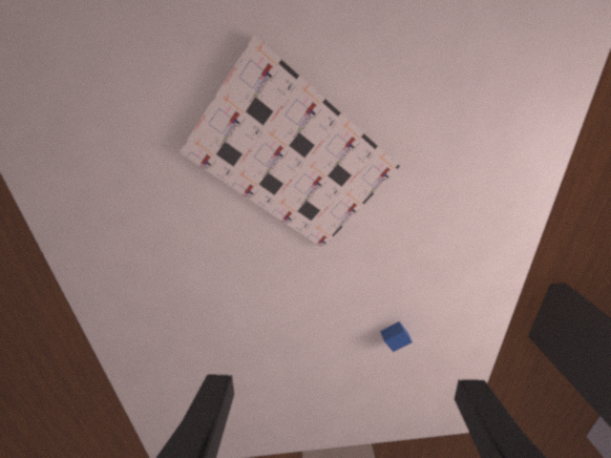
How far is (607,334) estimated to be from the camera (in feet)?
4.074

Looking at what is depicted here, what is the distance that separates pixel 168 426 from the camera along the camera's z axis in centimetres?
62.3

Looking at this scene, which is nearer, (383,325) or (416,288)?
(416,288)

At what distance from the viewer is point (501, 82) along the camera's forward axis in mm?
365

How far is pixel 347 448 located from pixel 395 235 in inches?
76.26

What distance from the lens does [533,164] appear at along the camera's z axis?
16.43 inches

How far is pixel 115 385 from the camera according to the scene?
1.821 ft

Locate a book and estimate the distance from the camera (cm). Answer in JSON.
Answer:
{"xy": [287, 147], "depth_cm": 37.0}

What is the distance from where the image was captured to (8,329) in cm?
137.5

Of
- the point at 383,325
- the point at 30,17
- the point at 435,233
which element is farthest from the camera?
the point at 383,325

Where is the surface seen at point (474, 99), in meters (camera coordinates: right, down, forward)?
(0.199, -0.153, 0.371)

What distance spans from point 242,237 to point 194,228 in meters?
0.065

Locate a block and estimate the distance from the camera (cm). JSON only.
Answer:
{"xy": [395, 337], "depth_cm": 52.0}

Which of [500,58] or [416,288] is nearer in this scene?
[500,58]

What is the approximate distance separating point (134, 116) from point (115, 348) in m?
0.379

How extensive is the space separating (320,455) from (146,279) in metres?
1.912

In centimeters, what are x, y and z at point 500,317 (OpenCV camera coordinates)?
(34.2, 15.5, 55.1)

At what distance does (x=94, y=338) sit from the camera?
49.9 cm

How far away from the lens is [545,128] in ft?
1.296
